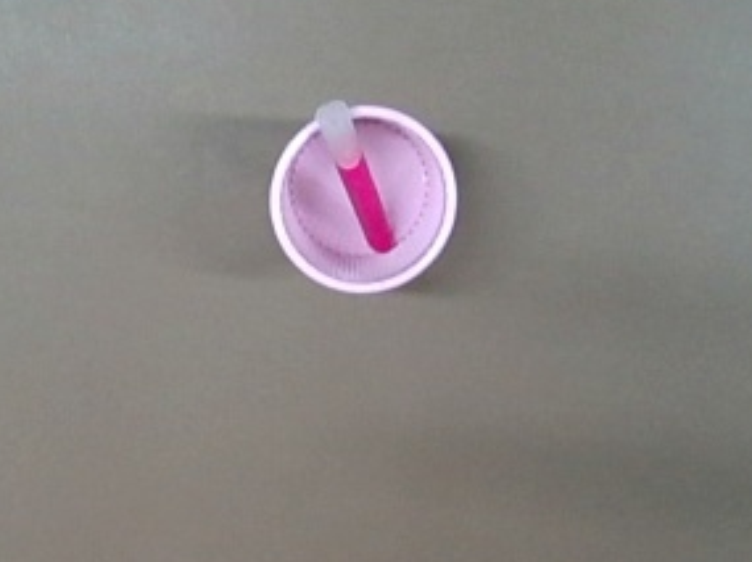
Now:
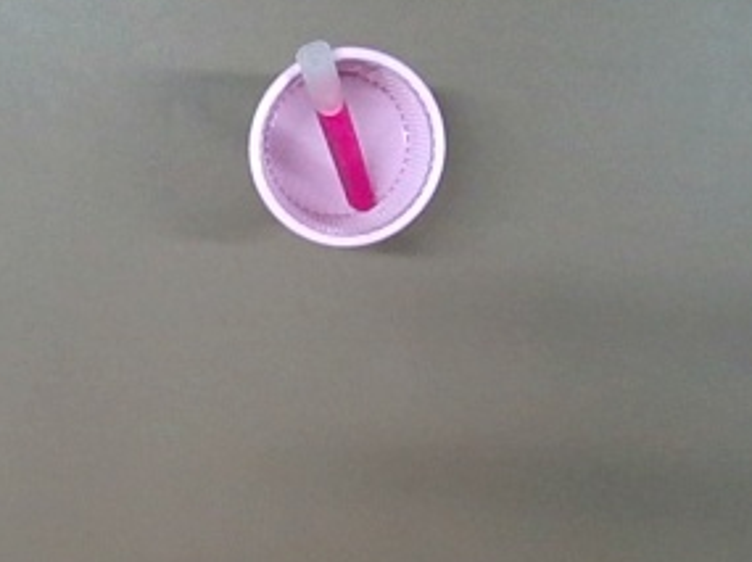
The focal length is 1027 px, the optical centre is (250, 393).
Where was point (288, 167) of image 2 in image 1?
[312, 209]
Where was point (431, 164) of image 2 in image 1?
[443, 217]
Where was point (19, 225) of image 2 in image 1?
[56, 257]
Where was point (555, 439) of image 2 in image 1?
[565, 474]
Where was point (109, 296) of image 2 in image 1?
[139, 326]
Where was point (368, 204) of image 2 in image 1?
[387, 247]
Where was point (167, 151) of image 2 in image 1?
[197, 191]
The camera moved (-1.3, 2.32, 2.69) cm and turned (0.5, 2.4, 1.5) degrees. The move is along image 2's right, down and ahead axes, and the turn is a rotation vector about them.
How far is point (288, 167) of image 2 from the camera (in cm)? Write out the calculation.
Match in image 1: (312, 209)
Lens distortion: small
Corrected for the turn = (312, 209) rotated by (-0.5, -2.4, -1.5) degrees = (264, 218)
Parallax in y = 218 - 167 = 51 px
Pixels from centre = 218 - 393 = -175 px
Depth = (focal length × move down - pixels from centre × move ahead) / parallax = (1027 × 2.32 - (-175) × 2.69) / 51 = (2382.64 - (-470.75)) / 51 = 2853.39 / 51 = 55.9 cm
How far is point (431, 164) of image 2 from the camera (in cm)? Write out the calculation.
Match in image 1: (443, 217)
Lens distortion: small
Corrected for the turn = (443, 217) rotated by (-0.5, -2.4, -1.5) degrees = (394, 223)
Parallax in y = 223 - 164 = 59 px
Pixels from centre = 223 - 393 = -170 px
Depth = (focal length × move down - pixels from centre × move ahead) / parallax = (1027 × 2.32 - (-170) × 2.69) / 59 = (2382.64 - (-457.3)) / 59 = 2839.94 / 59 = 48.1 cm
